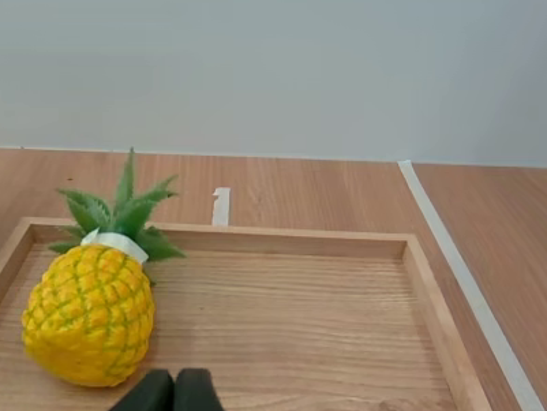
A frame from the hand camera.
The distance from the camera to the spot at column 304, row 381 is 0.262 metres.
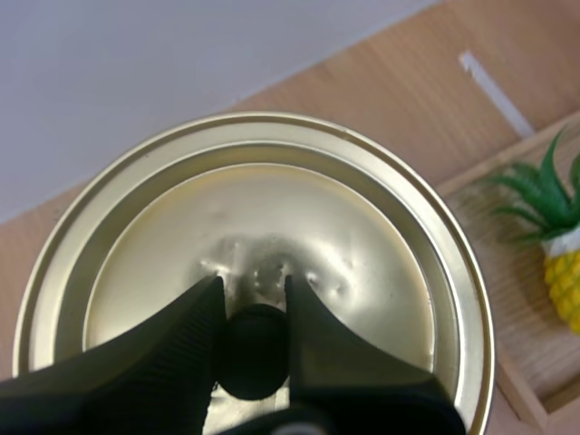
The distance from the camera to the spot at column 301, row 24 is 0.292 metres.
